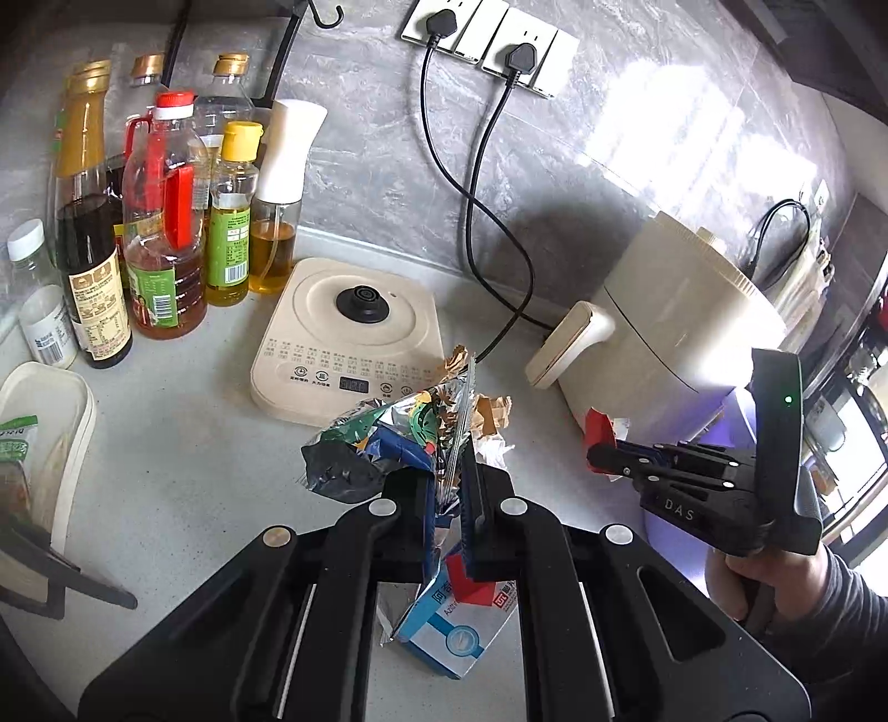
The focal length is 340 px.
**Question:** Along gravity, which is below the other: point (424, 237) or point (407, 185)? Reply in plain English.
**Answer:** It's point (424, 237).

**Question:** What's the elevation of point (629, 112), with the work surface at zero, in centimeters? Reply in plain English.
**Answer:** It's 34.4 cm up.

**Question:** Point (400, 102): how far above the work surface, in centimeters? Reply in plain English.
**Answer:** Its height is 22.7 cm.

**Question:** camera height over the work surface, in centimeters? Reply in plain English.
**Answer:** The camera is at 23.3 cm.

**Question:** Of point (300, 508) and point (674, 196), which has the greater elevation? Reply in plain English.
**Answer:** Point (674, 196) is higher.

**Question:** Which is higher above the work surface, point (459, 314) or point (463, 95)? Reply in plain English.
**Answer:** Point (463, 95) is higher.

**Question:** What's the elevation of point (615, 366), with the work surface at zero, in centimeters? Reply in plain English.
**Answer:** It's 9.1 cm up.

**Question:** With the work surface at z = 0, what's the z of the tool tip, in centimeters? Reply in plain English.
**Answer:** The tips are 12.8 cm up.

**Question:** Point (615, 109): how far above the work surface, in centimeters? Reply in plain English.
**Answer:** Its height is 33.6 cm.

